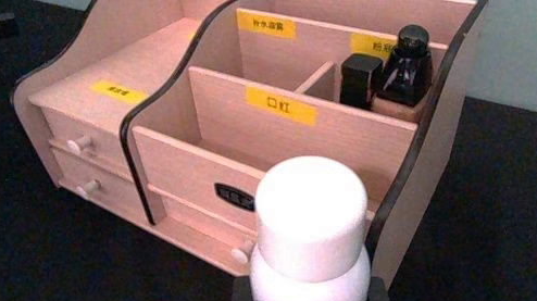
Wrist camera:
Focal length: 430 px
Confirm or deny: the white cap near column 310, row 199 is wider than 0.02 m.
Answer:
yes
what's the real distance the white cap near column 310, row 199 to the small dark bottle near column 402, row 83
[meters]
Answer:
approximately 0.135 m
